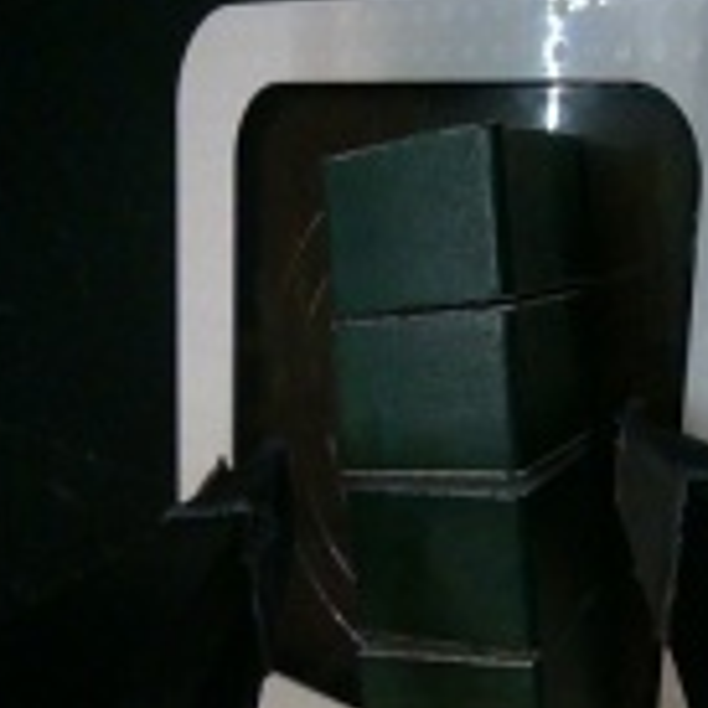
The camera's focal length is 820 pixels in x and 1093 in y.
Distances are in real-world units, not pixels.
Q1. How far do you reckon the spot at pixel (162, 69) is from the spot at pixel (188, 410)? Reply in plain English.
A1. Straight line: 8.7 cm.

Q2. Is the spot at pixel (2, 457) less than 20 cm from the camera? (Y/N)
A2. N

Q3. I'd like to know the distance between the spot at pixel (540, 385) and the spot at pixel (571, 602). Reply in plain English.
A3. roughly 3.1 cm

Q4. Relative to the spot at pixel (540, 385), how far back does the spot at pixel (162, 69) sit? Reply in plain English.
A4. 12.2 cm, approximately.

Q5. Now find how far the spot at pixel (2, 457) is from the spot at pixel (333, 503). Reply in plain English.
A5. Best guess: 18.9 cm.

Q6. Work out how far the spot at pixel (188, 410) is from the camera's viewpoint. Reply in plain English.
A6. Depth: 22.6 cm.

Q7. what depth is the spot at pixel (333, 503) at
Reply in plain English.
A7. It's roughly 20.4 cm from the lens.

